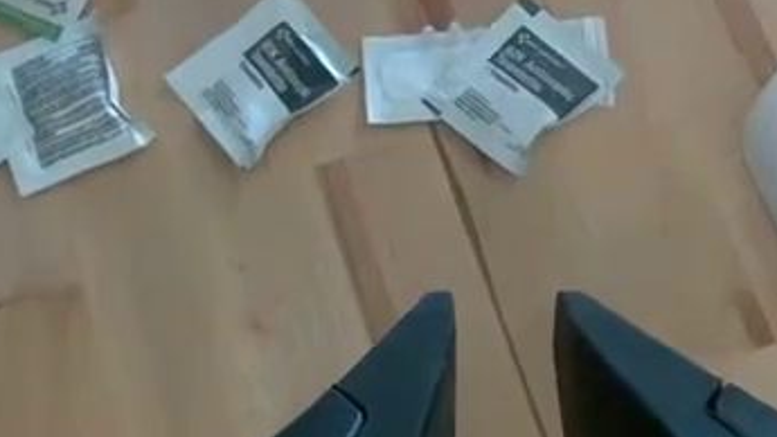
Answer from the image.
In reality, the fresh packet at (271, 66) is 5.6 centimetres wide.
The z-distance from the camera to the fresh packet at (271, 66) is 26.7 centimetres.
